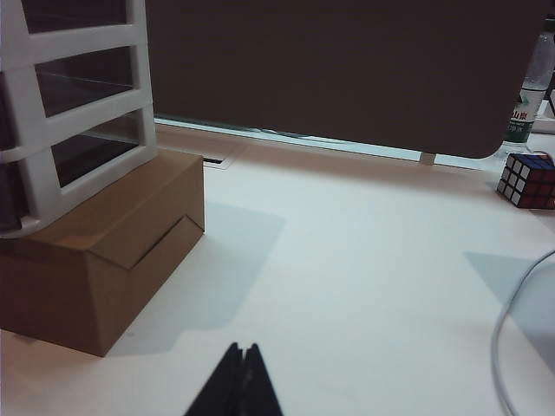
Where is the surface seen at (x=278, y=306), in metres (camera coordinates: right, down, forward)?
(-0.003, 0.085, 0.335)

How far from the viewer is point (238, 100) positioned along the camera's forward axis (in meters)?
0.65

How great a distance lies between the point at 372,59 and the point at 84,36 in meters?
0.42

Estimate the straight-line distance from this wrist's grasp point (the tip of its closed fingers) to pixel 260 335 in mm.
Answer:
219

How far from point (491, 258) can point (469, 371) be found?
0.17 metres

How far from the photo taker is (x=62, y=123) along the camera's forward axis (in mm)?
252

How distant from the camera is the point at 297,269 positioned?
1.250 ft

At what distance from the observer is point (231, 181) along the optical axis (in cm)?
53.8

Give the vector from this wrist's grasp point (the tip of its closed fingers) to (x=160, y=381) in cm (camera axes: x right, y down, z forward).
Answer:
(-7.2, 8.0, 17.0)

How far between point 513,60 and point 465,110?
0.282 ft

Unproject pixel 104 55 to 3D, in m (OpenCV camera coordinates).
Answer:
(-0.138, -0.117, 0.307)

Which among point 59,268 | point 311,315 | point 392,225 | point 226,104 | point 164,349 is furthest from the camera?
point 226,104

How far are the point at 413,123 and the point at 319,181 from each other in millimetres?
181

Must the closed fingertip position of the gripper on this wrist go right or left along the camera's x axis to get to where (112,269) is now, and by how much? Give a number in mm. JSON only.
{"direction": "left", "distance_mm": 106}

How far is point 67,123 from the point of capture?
0.26 meters

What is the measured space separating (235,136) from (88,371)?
19.28 inches

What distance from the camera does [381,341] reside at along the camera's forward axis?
1.018 feet

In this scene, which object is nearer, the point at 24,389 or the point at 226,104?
the point at 24,389

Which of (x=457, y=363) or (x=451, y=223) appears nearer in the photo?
(x=457, y=363)

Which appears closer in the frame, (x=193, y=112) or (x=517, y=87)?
(x=517, y=87)

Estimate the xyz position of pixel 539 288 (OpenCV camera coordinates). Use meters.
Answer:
(0.251, 0.080, 0.387)

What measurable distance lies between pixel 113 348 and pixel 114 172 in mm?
133

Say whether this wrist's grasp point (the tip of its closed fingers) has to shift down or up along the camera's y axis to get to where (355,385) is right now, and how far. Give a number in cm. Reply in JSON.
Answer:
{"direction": "down", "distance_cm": 8.7}

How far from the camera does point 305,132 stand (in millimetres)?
656

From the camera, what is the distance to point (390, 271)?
39.0cm

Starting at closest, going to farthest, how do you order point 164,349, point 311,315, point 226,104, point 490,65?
point 164,349 < point 311,315 < point 490,65 < point 226,104

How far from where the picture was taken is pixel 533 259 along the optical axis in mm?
429
